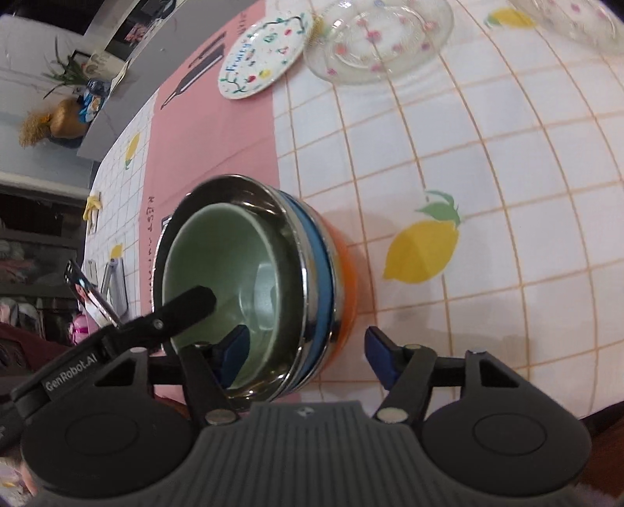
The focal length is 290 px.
Prompt: Please determine how far apart the point at (89, 297) and the green bowl at (218, 257) are. Give it in cm.
Response: 37.8 cm.

Prompt: Does the camera see the stand at (117, 289) from a shorter distance than the painted plate at (265, 58)? (Y/N)
Response: N.

Prompt: Could you estimate how far the point at (352, 55) is from the camera? Give it in cm.
Response: 21.8 cm.

Prompt: Which of the green bowl at (218, 257) or the point at (316, 131) is the shorter distance from the camera?
Response: The green bowl at (218, 257).

Prompt: I need to know which of the point at (89, 297) and the point at (120, 231) is farther from the camera.
Response: The point at (120, 231).

Prompt: Which is nearest the camera out of the point at (393, 56) and the point at (254, 65)?
Response: The point at (393, 56).

Prompt: Distance from camera to the point at (509, 344): does it exceed 8.1 cm? (Y/N)
Response: Y.

Prompt: How far are the point at (316, 131) and the stand at (117, 289) from each other? Give it in cm.
Response: 43.2 cm.

